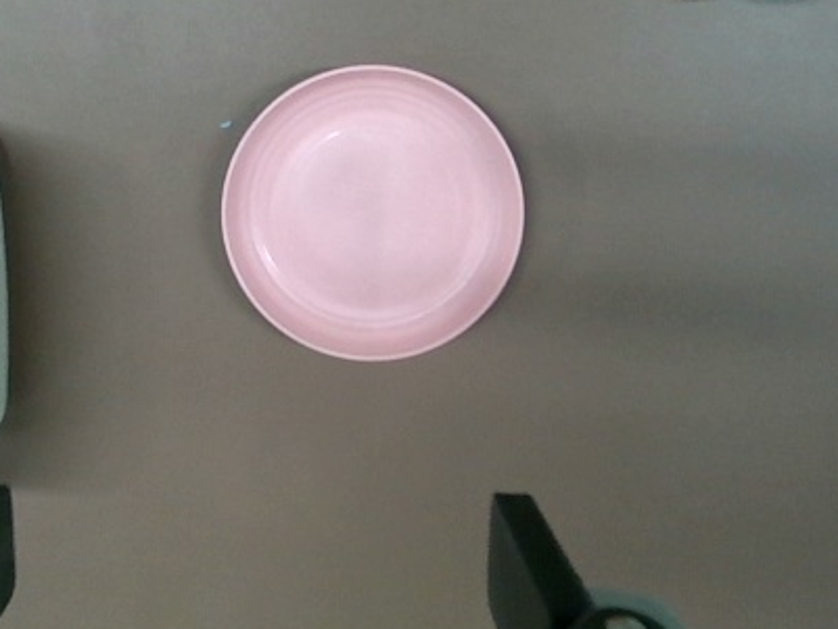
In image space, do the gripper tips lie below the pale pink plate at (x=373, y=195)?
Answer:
Yes.
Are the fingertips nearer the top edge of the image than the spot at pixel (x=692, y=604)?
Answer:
Yes.
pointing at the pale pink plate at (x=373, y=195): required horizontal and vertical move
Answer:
Relative to where the gripper currently aims, the pale pink plate lies 57 mm right and 52 mm up.
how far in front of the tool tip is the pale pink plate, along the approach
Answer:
To be level with the pale pink plate, the gripper must still advance 398 mm.
